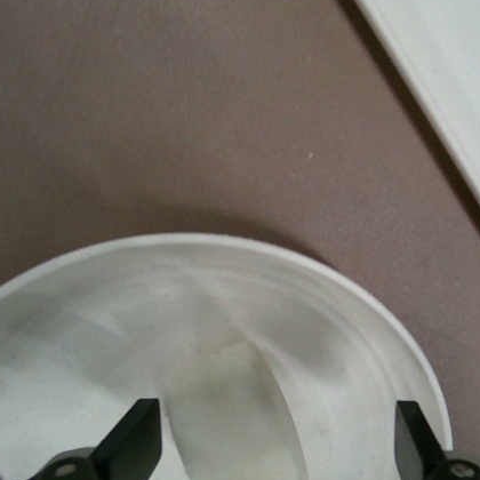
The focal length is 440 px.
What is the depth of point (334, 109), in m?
0.158
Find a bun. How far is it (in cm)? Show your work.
Pixel: (239, 441)
Opposite edges: (184, 464), (293, 422)
Apparent size = √((293 - 184)² + (464 - 422)²) = 117 px
Actual size ≈ 4.3 cm
Depth = focal length × actual size / apparent size = 440 × 4.3 / 117 = 16.2 cm
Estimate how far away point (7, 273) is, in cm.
15.4
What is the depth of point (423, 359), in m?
0.178
